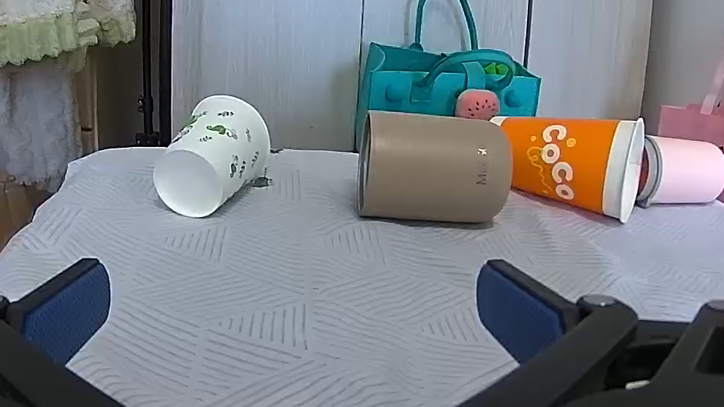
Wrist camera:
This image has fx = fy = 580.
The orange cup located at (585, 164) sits 40.6 cm from the camera.
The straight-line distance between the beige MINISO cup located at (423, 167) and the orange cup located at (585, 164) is 14.6 cm.
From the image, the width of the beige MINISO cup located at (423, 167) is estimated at 7.2 cm.
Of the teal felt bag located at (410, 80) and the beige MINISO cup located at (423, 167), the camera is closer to the beige MINISO cup.
